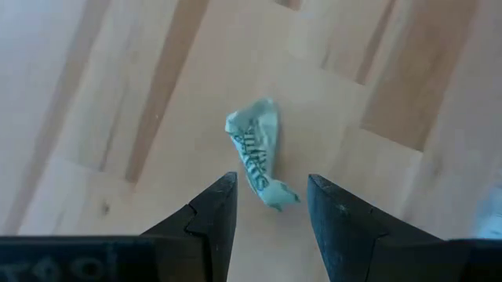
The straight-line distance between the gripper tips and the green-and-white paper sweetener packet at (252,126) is 3.3 centimeters.
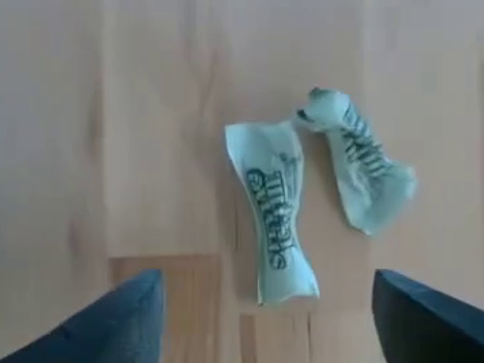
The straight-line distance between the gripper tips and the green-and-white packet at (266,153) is 5.4 centimeters.
